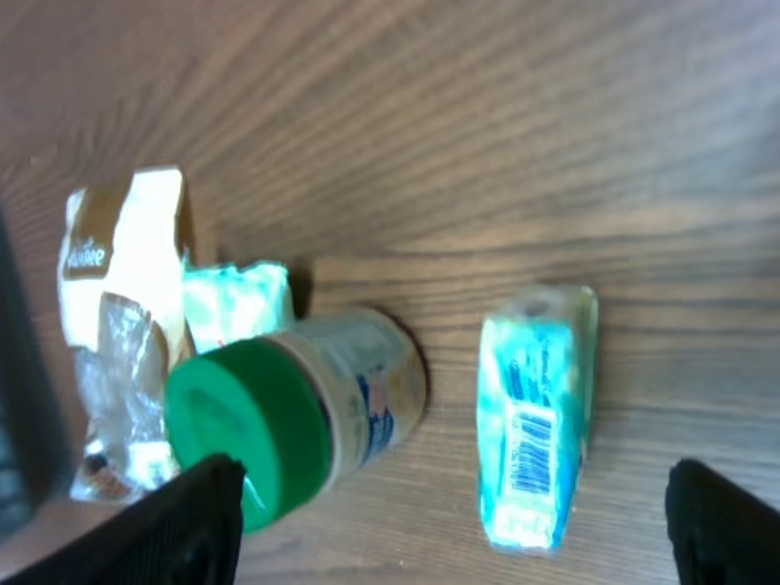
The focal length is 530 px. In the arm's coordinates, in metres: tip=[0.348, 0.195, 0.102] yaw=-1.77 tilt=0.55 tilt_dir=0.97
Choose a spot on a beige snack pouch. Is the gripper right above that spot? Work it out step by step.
Beige snack pouch: pixel (127, 233)
Spot straight below the gripper: (583, 369)
Error right in the image ≈ -0.283 m
Error up in the image ≈ 0.018 m
Image right, in the arm's axes = (cos(yaw), sin(yaw)) = (cos(-1.77), sin(-1.77)) = (-0.198, -0.980)
Image up, in the arm's axes = (-sin(yaw), cos(yaw)) = (0.980, -0.198)
Move = error right * image right + error up * image up = -0.283 * (-0.198, -0.980) + 0.018 * (0.980, -0.198) = (0.074, 0.274) m
Target = tip + move = (0.348, 0.195) + (0.074, 0.274) = (0.422, 0.469) m
Distance to move = sqrt(0.074^2 + 0.274^2) = 0.284 m
Lined up (within 0.02 m)? 0.284 >= 0.02, so no
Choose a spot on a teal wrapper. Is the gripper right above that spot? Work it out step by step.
Teal wrapper: pixel (535, 379)
Spot straight below the gripper: (583, 369)
Error right in the image ≈ -0.012 m
Error up in the image ≈ -0.003 m
Image right, in the arm's axes = (cos(yaw), sin(yaw)) = (cos(-1.77), sin(-1.77)) = (-0.198, -0.980)
Image up, in the arm's axes = (-sin(yaw), cos(yaw)) = (0.980, -0.198)
Move = error right * image right + error up * image up = -0.012 * (-0.198, -0.980) + (-0.003) * (0.980, -0.198) = (-0.001, 0.012) m
Target = tip + move = (0.348, 0.195) + (-0.001, 0.012) = (0.347, 0.207) m
Distance to move = sqrt((-0.001)^2 + 0.012^2) = 0.012 m
Lined up (within 0.02 m)? 0.012 < 0.02, so yes
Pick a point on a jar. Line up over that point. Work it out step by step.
Jar: pixel (298, 400)
Spot straight below the gripper: (583, 369)
Error right in the image ≈ -0.090 m
Error up in the image ≈ -0.021 m
Image right, in the arm's axes = (cos(yaw), sin(yaw)) = (cos(-1.77), sin(-1.77)) = (-0.198, -0.980)
Image up, in the arm's axes = (-sin(yaw), cos(yaw)) = (0.980, -0.198)
Move = error right * image right + error up * image up = -0.090 * (-0.198, -0.980) + (-0.021) * (0.980, -0.198) = (-0.003, 0.092) m
Target = tip + move = (0.348, 0.195) + (-0.003, 0.092) = (0.345, 0.287) m
Distance to move = sqrt((-0.003)^2 + 0.092^2) = 0.092 m
Lined up before moving (within 0.02 m)? 0.092 >= 0.02, so no
